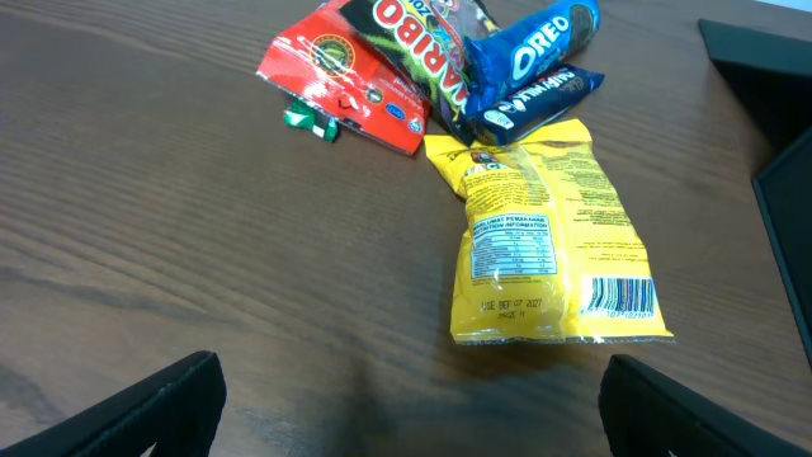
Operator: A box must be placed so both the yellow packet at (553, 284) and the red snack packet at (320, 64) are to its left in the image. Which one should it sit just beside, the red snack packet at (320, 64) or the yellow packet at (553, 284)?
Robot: The yellow packet
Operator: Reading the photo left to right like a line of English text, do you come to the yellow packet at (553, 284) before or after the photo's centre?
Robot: After
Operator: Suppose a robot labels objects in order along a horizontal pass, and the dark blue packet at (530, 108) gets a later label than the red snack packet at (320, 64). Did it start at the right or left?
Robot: Left
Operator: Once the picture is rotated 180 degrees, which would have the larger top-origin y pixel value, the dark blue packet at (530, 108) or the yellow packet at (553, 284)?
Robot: The dark blue packet
